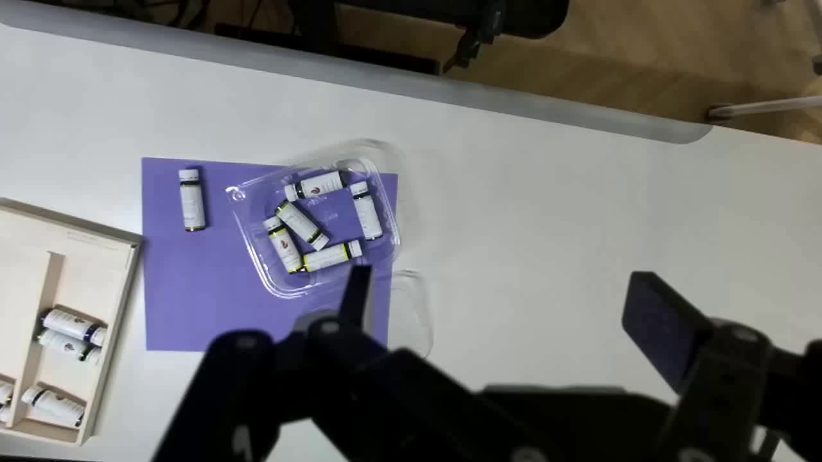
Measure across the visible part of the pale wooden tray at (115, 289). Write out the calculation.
Physical size ≈ 29.4 cm
Opposite edges: (16, 436), (73, 217)
Apparent size = √((73 − 16)² + (436 − 217)²) = 226 px
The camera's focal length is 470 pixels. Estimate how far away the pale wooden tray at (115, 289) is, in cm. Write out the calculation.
Distance from the camera = focal length × physical size ÷ apparent size = 470 × 29.4 ÷ 226 = 61.1 cm
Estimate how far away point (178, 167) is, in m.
0.605
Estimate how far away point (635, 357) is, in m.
0.733
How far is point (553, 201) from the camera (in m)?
0.677
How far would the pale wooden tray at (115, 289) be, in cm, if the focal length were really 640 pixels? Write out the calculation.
Distance from the camera = focal length × physical size ÷ apparent size = 640 × 29.4 ÷ 226 = 83.3 cm
